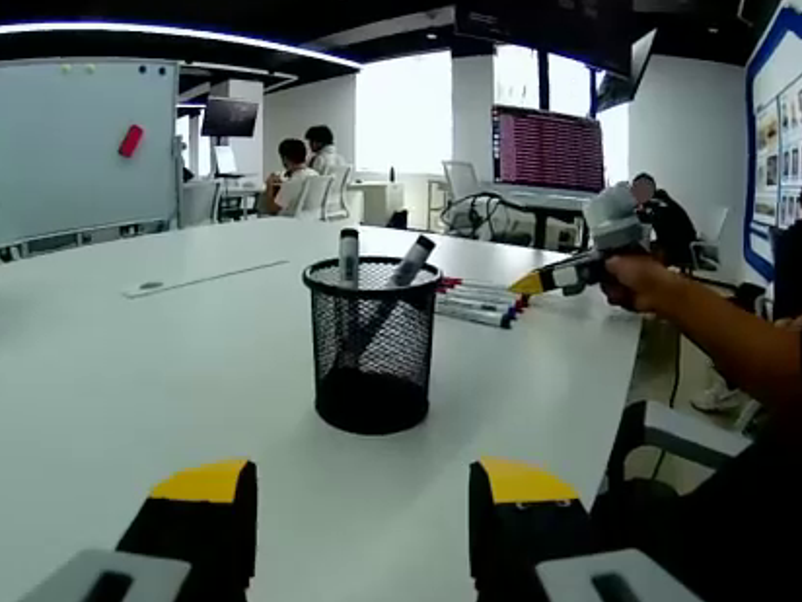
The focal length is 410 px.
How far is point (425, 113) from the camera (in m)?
5.133
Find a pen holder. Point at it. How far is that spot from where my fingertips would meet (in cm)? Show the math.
Where the fingertips would meet: pixel (343, 444), depth ≈ 12.4 cm
Pen holder: pixel (370, 328), depth ≈ 23.5 cm
Forward = object depth - fingertip depth = 23.5 - 12.4 = 11.1 cm
Right of the fingertips ≈ 1.4 cm
Down from the fingertips ≈ -2.6 cm
Straight-line distance = sqrt(forward^2 + right^2 + down^2) = sqrt(11.1^2 + 1.4^2 + (-2.6)^2) = 11.5 cm
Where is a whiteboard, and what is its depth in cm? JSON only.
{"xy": [45, 123], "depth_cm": 97.4}
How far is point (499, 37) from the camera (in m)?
0.836
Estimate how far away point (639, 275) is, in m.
0.388
